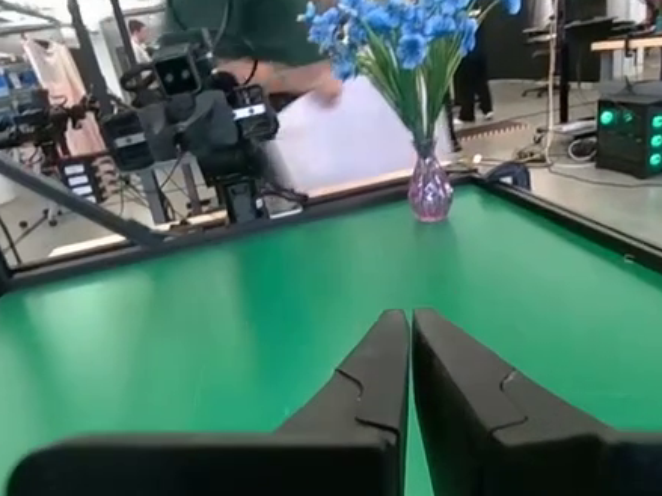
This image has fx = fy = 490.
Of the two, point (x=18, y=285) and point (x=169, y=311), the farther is point (x=18, y=285).
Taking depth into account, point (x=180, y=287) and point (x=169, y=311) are 6.5 centimeters apart.
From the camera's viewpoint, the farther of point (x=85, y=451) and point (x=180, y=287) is point (x=180, y=287).
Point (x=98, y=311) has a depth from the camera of 55.9 centimeters.
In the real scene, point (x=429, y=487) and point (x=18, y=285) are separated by 65.7 centimeters, point to point.
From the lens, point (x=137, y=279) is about 63.7 centimeters away.
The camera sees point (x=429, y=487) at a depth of 26.7 centimeters.
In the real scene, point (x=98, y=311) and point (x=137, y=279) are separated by 8.5 centimeters, point to point.
